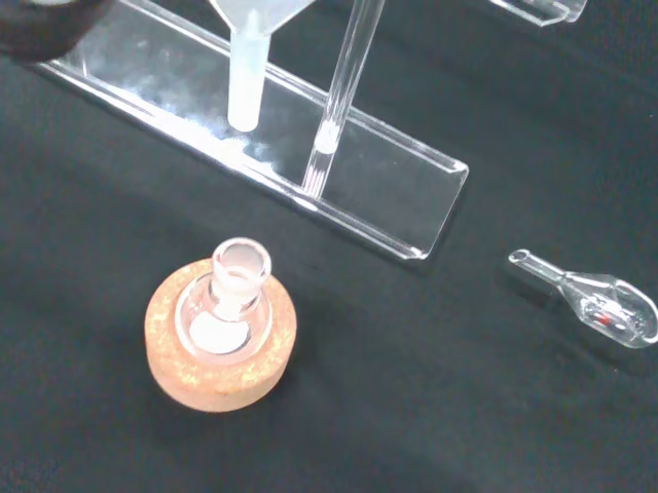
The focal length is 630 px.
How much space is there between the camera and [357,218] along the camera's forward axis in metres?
0.422

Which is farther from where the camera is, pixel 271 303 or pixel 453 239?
pixel 453 239

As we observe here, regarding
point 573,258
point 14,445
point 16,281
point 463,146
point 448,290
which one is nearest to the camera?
point 14,445

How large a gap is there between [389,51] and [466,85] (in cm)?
7.0

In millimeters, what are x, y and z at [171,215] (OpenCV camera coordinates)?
(-100, -20, 392)

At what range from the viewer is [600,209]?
476 millimetres

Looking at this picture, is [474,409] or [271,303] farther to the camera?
[474,409]

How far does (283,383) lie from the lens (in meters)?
0.349

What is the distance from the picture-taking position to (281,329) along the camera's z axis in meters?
0.333

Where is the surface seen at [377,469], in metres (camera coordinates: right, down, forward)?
(0.024, 0.118, 0.335)

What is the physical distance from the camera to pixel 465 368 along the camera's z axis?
379mm

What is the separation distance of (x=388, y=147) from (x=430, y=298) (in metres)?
0.125

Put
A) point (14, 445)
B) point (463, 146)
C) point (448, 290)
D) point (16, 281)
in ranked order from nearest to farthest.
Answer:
point (14, 445) < point (16, 281) < point (448, 290) < point (463, 146)

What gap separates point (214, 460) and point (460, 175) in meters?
0.265

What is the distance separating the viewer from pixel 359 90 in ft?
1.605

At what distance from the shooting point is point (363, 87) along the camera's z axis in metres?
0.493

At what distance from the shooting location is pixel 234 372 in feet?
1.030

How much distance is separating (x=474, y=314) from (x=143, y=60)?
29.4 centimetres

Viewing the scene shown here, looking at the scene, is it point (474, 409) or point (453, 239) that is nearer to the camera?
point (474, 409)

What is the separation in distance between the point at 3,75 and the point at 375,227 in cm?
26.9

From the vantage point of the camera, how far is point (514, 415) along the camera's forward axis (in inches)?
14.54

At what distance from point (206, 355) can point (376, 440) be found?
10.6 cm

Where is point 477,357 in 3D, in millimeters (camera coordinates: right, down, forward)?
(89, 68, 384)
